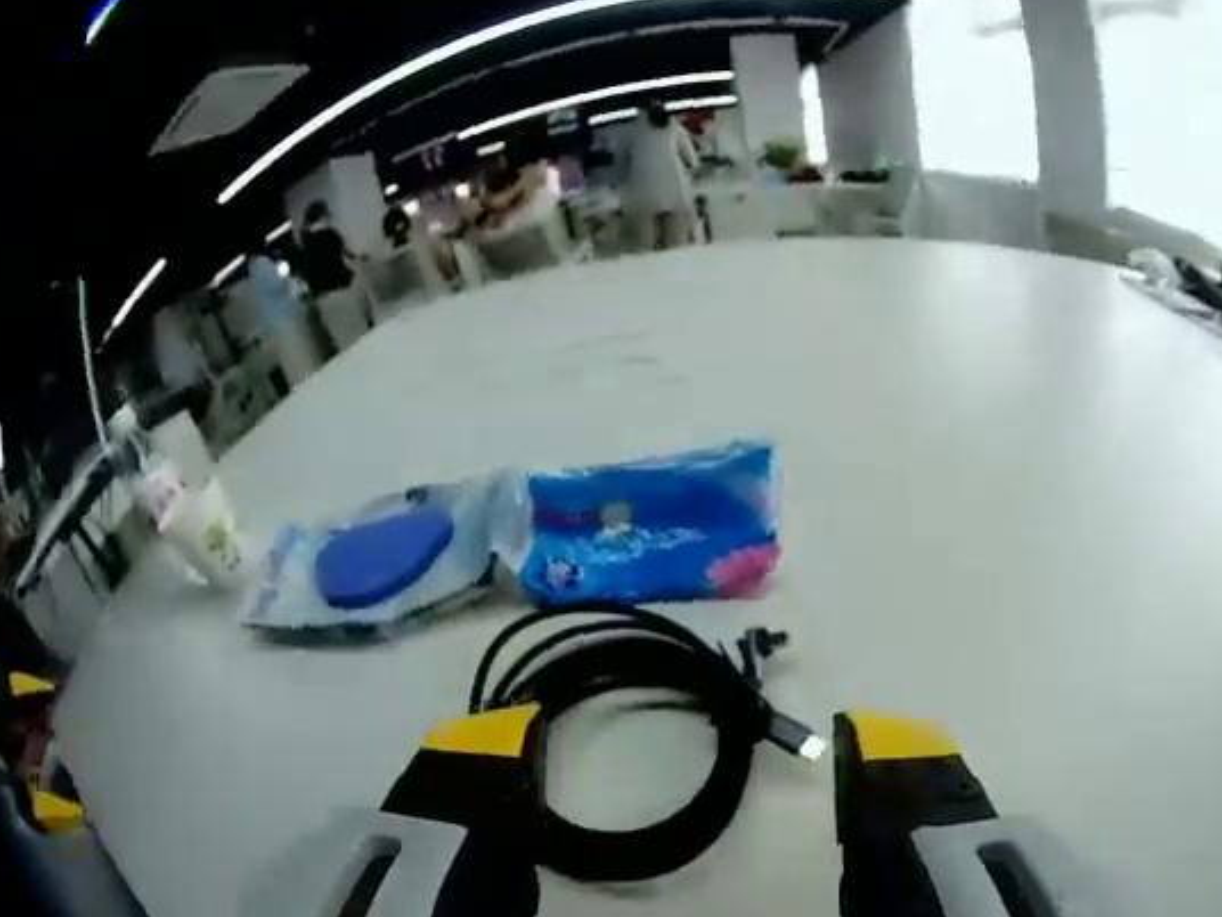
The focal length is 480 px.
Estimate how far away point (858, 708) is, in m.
0.162
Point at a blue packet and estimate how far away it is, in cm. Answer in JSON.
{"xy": [680, 525], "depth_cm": 24.3}
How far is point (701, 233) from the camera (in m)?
2.752
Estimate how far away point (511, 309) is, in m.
0.748
